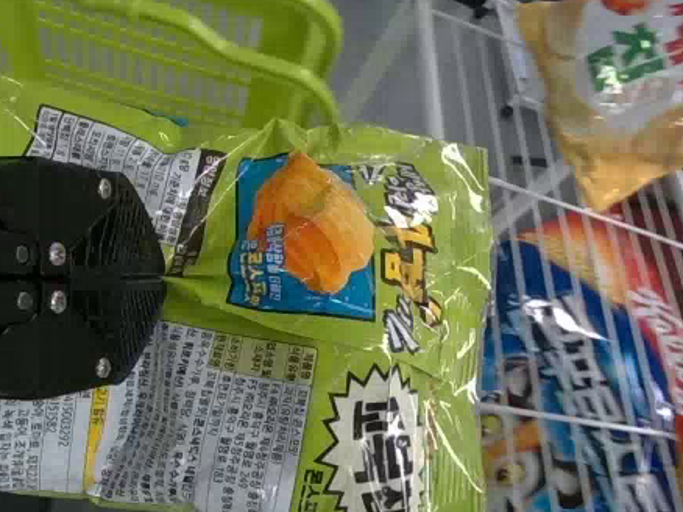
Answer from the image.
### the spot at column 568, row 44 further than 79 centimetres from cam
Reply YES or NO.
NO.

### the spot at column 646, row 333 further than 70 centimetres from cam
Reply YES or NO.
NO.

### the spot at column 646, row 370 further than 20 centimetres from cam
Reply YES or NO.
YES.

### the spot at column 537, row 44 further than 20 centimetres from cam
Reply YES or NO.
YES.

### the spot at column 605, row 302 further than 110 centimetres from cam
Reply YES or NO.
NO.

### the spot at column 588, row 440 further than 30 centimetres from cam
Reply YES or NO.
YES.

